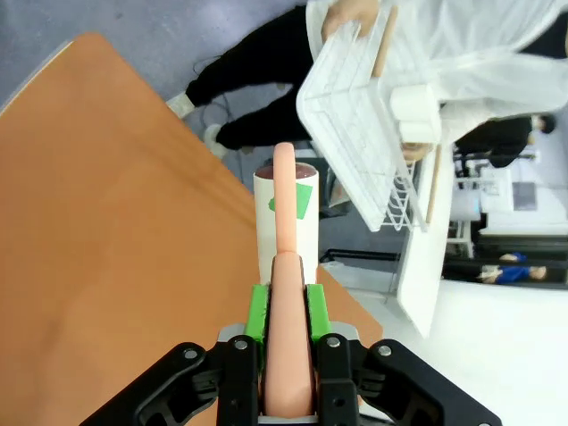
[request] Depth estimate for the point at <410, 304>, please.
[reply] ~47.3 inches
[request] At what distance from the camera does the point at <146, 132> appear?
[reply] ~16.4 inches
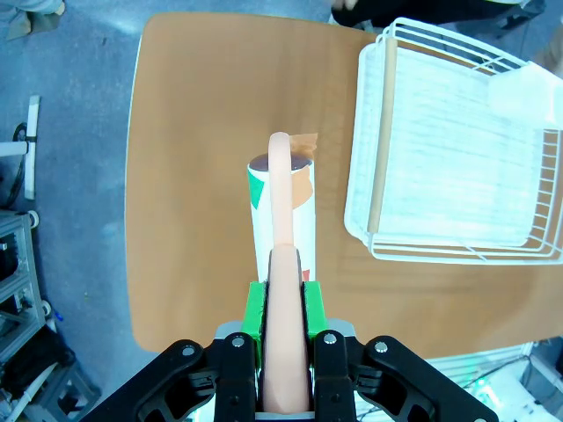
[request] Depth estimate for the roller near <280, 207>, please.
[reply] ~6.2 inches
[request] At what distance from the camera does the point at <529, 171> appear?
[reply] ~19.8 inches
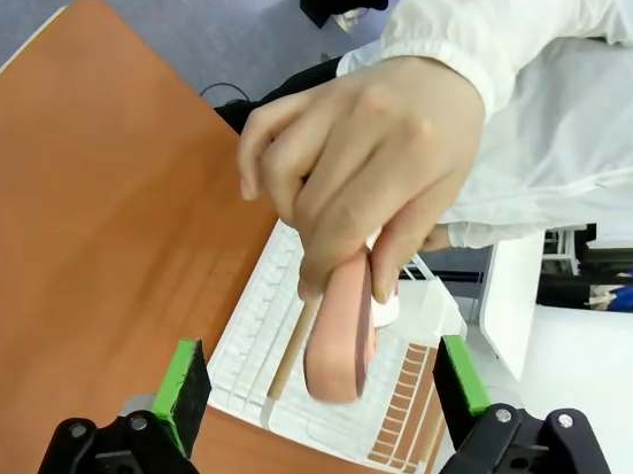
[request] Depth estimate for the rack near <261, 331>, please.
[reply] ~21.6 inches
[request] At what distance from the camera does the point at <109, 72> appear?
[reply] ~15.7 inches
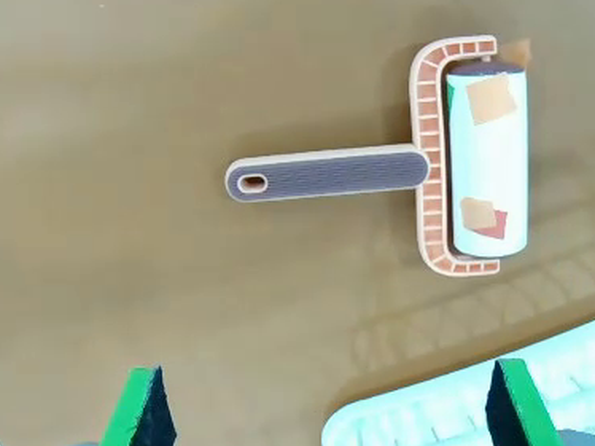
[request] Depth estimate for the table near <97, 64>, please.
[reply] ~12.3 inches
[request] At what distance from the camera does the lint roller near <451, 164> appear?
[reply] ~12.4 inches
